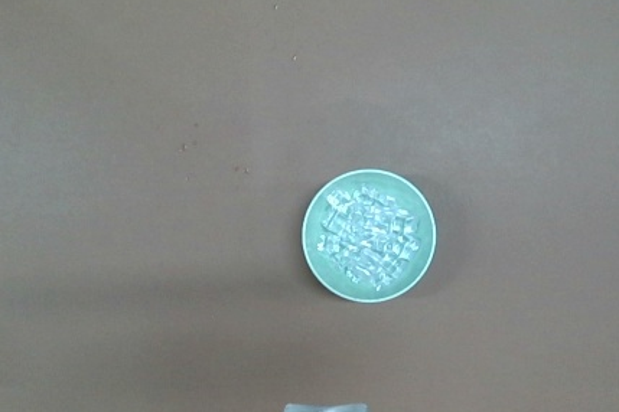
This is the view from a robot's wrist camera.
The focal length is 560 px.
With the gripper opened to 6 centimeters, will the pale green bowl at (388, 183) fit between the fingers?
No
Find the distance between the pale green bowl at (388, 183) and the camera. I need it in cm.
It's 57.3 centimeters away.
